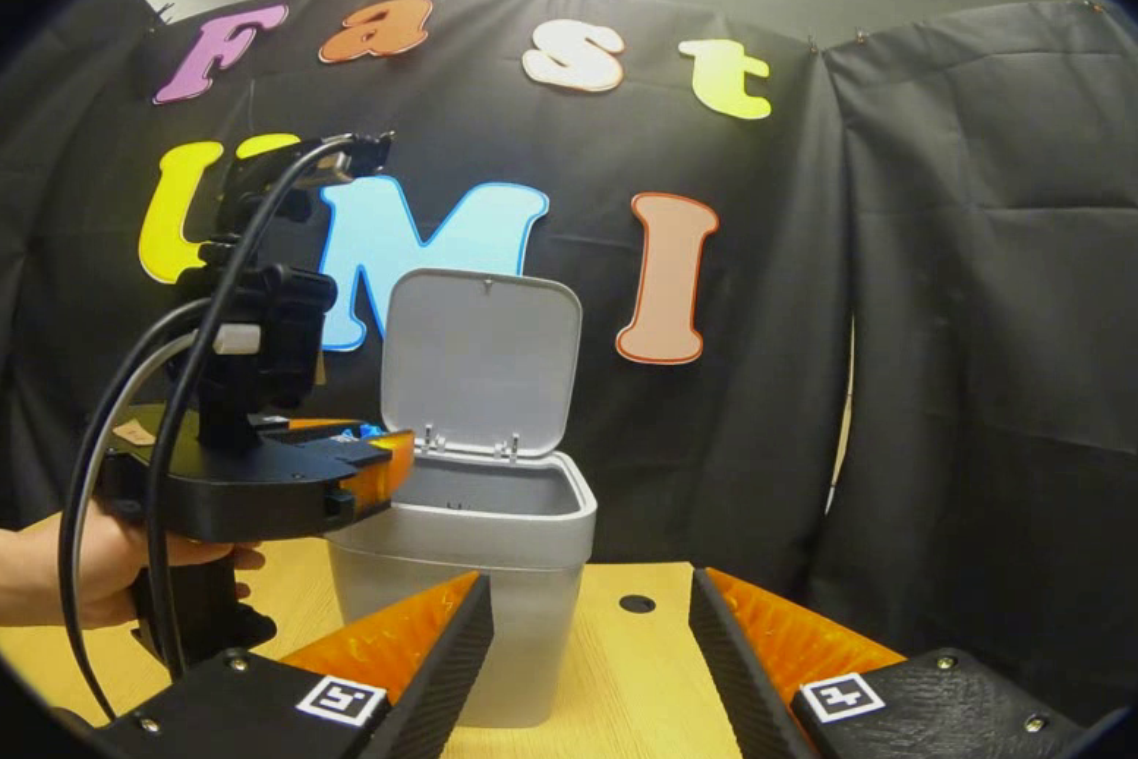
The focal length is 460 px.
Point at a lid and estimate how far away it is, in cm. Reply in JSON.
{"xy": [478, 327], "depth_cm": 45.0}
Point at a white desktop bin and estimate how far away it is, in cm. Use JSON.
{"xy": [472, 415], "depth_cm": 47.2}
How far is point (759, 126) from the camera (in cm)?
74.5
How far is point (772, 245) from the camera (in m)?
0.766
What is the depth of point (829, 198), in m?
0.735
